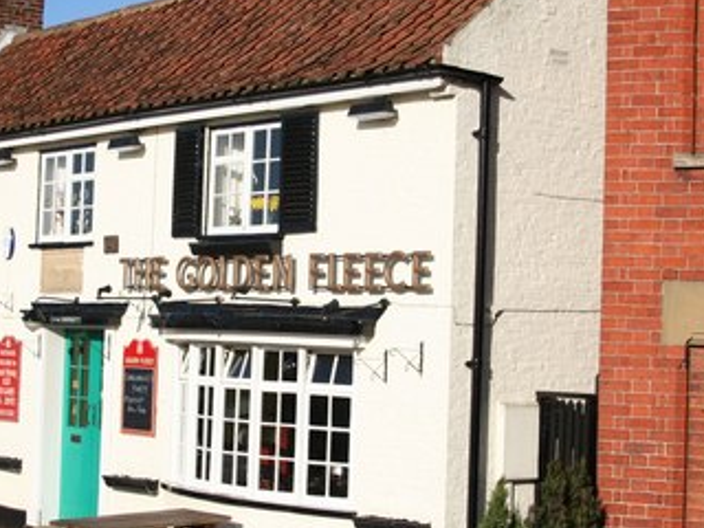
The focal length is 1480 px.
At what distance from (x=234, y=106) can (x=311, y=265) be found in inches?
75.2

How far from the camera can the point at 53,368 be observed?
17642mm

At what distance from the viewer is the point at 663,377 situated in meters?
10.8

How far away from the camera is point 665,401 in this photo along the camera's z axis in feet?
35.3

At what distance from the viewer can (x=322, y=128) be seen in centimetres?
1412

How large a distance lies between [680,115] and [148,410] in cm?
717

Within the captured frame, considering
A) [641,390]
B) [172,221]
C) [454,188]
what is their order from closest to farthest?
1. [641,390]
2. [454,188]
3. [172,221]

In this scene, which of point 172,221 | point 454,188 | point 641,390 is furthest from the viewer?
point 172,221

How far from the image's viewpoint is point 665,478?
10733mm

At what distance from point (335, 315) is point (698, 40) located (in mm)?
4270

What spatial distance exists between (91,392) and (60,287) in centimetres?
132

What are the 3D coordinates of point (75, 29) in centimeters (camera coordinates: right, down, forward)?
(-410, -348, 2184)

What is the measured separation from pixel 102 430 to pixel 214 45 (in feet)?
15.1

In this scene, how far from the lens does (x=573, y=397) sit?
12832 millimetres

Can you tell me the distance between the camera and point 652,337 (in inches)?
428

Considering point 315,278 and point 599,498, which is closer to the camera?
point 599,498

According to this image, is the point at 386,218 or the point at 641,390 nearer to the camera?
the point at 641,390

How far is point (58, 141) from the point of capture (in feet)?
57.2

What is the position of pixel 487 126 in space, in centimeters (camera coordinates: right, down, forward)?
(120, -122, 1326)

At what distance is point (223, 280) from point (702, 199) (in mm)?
5654

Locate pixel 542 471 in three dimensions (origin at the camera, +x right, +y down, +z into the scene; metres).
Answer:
(1.65, 1.81, 13.03)

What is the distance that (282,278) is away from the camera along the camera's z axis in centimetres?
1430

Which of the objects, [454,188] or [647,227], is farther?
[454,188]
